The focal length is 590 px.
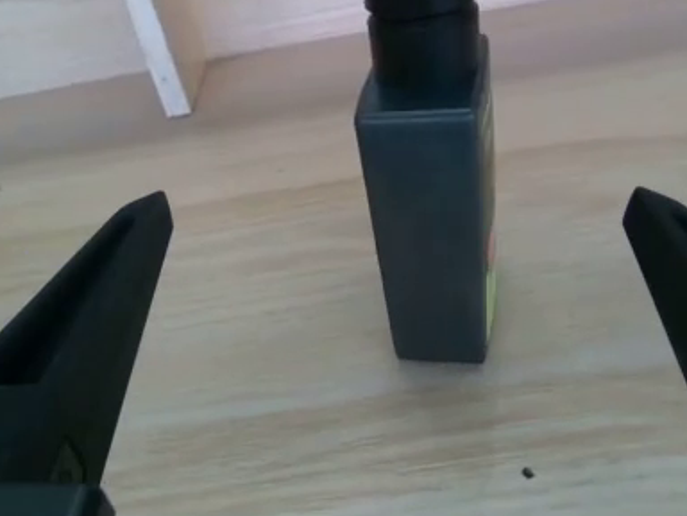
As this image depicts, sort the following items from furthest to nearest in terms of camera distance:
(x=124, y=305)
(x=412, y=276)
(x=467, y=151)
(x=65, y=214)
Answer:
(x=65, y=214) > (x=412, y=276) > (x=467, y=151) > (x=124, y=305)

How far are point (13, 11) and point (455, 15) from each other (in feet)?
1.498

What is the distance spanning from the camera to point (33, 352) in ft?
0.276

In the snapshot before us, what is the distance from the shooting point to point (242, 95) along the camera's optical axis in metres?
0.429

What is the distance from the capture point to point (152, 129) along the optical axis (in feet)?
1.351

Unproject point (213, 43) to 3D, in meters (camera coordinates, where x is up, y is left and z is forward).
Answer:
(0.180, 0.110, 0.492)

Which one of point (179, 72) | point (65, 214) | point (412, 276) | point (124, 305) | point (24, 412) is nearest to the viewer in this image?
point (24, 412)

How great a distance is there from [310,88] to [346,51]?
0.064m

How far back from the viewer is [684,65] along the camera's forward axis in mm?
357

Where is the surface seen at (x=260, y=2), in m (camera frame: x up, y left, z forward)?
(0.207, 0.068, 0.472)

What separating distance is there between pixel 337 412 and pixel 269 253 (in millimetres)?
99

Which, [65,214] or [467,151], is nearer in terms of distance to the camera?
[467,151]

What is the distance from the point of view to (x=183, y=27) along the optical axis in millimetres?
438

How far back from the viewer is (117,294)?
0.313ft

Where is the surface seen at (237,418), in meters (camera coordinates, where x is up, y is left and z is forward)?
(-0.058, 0.038, 0.215)

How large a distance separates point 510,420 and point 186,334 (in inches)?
5.33

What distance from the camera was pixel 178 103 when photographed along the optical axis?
41.7 centimetres

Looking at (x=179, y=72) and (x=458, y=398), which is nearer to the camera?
(x=458, y=398)

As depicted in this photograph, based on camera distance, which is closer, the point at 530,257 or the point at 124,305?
the point at 124,305

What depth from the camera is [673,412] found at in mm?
186

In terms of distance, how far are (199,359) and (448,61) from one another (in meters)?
0.154

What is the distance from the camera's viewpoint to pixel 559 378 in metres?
0.203

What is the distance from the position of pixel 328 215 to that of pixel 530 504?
168mm
